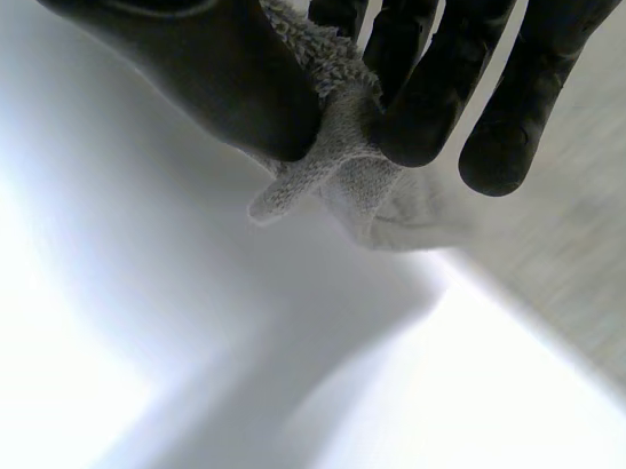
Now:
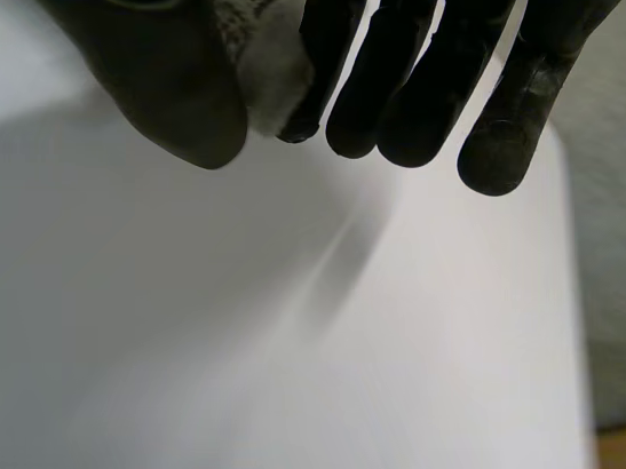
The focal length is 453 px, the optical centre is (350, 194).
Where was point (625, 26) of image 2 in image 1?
out of view
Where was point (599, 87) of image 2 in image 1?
out of view
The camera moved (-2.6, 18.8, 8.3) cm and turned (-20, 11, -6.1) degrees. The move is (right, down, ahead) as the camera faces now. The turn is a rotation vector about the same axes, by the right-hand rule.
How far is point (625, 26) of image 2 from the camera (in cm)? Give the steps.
Match in image 1: out of view, so can't triangulate
Depth by eye ≈ 53.1 cm
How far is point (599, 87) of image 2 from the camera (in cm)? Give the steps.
Match in image 1: out of view, so can't triangulate
Depth by eye ≈ 57.3 cm
